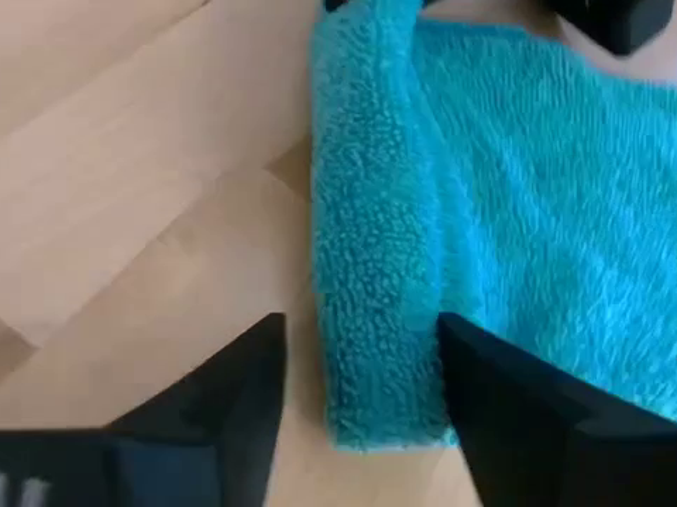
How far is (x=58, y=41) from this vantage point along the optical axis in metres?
0.11

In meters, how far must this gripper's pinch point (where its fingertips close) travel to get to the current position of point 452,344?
0.02

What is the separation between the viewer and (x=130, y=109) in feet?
0.37

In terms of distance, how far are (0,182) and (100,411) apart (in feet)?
0.18

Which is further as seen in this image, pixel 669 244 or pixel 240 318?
pixel 669 244

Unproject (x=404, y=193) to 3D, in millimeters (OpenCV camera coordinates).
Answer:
(16, -15, 117)

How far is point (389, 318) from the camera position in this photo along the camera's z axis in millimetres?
107

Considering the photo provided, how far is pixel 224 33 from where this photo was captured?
13.2 centimetres

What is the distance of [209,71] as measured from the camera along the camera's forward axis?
12.6 centimetres

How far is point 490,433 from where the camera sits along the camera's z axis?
0.08m

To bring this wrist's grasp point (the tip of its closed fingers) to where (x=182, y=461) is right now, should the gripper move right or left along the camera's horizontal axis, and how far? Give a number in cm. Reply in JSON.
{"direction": "left", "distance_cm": 2.1}

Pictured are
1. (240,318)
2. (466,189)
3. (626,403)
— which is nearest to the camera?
(626,403)

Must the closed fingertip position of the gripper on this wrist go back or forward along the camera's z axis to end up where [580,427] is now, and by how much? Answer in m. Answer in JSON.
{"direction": "back", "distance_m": 0.051}

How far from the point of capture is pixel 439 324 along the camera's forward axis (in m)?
0.10

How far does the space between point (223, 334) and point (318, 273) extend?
0.088ft

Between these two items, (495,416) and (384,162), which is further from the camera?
(384,162)

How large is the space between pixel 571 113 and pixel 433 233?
0.256 feet

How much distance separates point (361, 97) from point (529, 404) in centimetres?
8.8

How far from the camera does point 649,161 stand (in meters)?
0.16

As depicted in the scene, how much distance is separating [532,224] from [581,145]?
39 millimetres

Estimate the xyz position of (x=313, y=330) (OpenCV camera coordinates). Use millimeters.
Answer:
(-6, 20, 117)

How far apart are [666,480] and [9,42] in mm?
146

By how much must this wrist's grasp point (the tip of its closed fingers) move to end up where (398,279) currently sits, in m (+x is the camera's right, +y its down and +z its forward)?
(0.009, -0.013, 0.001)

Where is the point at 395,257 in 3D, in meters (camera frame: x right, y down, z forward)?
(0.014, 0.001, 0.112)

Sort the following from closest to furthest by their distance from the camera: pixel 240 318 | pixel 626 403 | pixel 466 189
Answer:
1. pixel 626 403
2. pixel 240 318
3. pixel 466 189

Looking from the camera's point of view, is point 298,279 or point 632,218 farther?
point 632,218

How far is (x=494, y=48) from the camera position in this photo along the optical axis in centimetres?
15.6
